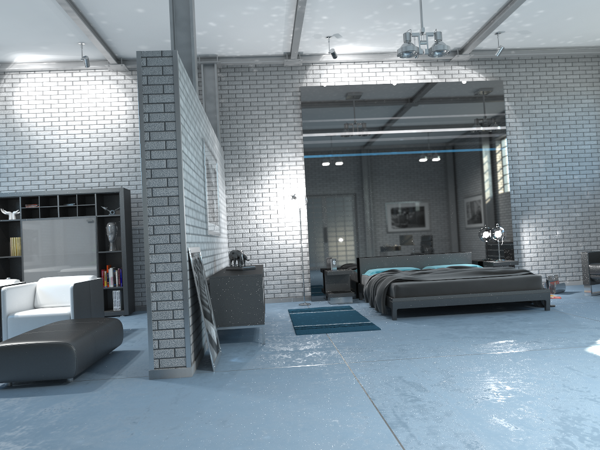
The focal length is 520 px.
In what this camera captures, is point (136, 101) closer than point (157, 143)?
No

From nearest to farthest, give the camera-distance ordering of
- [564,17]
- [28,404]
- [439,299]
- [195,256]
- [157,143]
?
[28,404] → [157,143] → [195,256] → [439,299] → [564,17]

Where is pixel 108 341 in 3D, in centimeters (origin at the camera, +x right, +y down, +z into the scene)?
(-170, 103, 461)

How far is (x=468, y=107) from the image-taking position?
340 inches

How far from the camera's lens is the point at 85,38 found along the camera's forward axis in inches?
290

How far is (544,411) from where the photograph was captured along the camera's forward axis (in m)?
2.79

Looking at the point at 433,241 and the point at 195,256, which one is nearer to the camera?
the point at 195,256

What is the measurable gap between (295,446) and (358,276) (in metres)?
6.01

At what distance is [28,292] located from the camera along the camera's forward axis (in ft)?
19.3

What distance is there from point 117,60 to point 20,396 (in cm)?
602

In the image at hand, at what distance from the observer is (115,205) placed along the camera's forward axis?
320 inches

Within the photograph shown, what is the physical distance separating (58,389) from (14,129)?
236 inches

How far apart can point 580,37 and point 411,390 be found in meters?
7.44

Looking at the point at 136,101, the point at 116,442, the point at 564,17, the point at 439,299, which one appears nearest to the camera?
the point at 116,442

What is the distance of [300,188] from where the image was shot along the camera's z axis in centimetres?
856

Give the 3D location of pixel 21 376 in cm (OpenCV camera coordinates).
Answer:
(-204, 111, 381)

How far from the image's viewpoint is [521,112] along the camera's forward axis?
885 centimetres

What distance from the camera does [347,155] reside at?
8.48 meters

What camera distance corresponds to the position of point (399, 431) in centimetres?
261

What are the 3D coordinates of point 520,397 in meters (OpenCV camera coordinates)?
(1.29, 1.01, 3.04)

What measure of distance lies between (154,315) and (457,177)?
613 centimetres

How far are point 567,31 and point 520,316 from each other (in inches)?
191

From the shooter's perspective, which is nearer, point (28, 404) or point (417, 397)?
point (417, 397)
